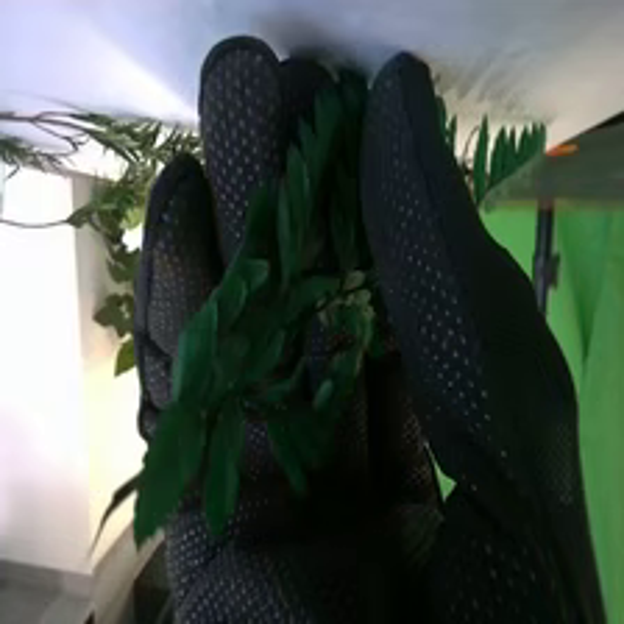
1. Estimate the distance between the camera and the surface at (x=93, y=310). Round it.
It's roughly 2.8 meters from the lens.
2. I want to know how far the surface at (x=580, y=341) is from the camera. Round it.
I'd say 1.2 meters.
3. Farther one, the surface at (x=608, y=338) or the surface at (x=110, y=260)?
the surface at (x=110, y=260)
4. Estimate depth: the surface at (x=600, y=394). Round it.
The camera is 1.2 meters from the surface at (x=600, y=394).
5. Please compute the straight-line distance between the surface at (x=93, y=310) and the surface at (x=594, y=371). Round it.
They're about 3.4 meters apart.
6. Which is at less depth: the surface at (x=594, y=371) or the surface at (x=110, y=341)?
The surface at (x=594, y=371), it seems.
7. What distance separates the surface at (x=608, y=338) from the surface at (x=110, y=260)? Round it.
My estimate is 3.5 meters.
